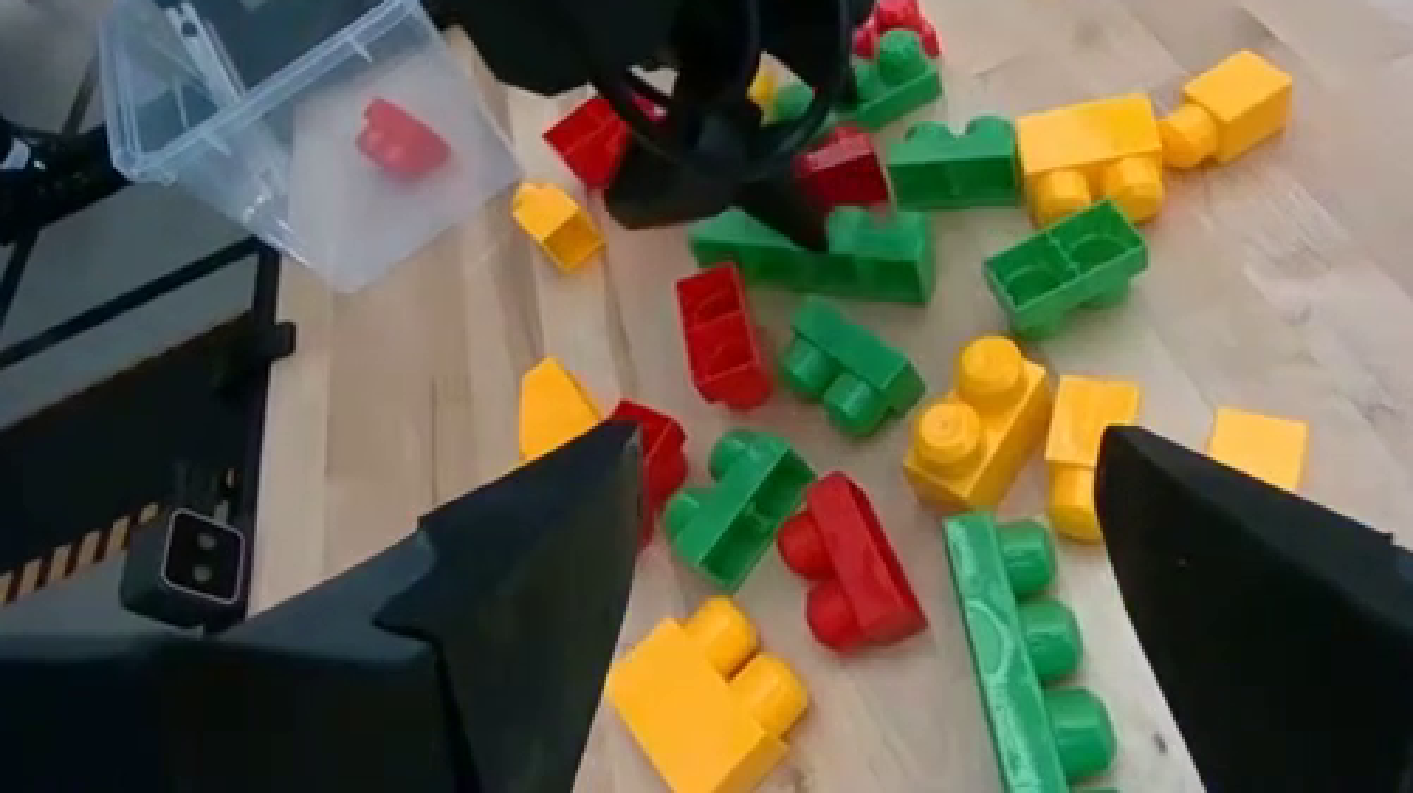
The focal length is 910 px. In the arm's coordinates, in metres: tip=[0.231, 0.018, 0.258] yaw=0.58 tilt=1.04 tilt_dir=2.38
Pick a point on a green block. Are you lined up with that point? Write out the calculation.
Green block: at (1050, 723)
Going straight down, the gripper lands at: (1100, 774)
Offset right in the picture ≈ -0.013 m
Offset up in the picture ≈ 0.015 m
Picture right, in the arm's axes = (cos(yaw), sin(yaw)) = (cos(0.58), sin(0.58)) = (0.836, 0.548)
Picture up, in the arm's axes = (-sin(yaw), cos(yaw)) = (-0.548, 0.836)
Move = offset right · picture right + offset up · picture up = -0.013 · (0.836, 0.548) + 0.015 · (-0.548, 0.836) = (-0.019, 0.005) m
Target = tip + move = (0.231, 0.018) + (-0.019, 0.005) = (0.212, 0.023) m
Length of the move = √((-0.019)² + 0.005²) = 0.01965 m
Lined up (within 0.02 m)? 0.01965 < 0.02, so yes
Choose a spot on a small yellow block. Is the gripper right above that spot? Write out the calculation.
Small yellow block: at (554, 221)
Going straight down, the gripper lands at: (1100, 774)
Offset right in the picture ≈ -0.240 m
Offset up in the picture ≈ 0.290 m
Picture right, in the arm's axes = (cos(yaw), sin(yaw)) = (cos(0.58), sin(0.58)) = (0.836, 0.548)
Picture up, in the arm's axes = (-sin(yaw), cos(yaw)) = (-0.548, 0.836)
Move = offset right · picture right + offset up · picture up = -0.240 · (0.836, 0.548) + 0.290 · (-0.548, 0.836) = (-0.360, 0.111) m
Target = tip + move = (0.231, 0.018) + (-0.360, 0.111) = (-0.129, 0.129) m
Length of the move = √((-0.360)² + 0.111²) = 0.377 m
Lined up (within 0.02 m)? 0.377 ≥ 0.02, so no
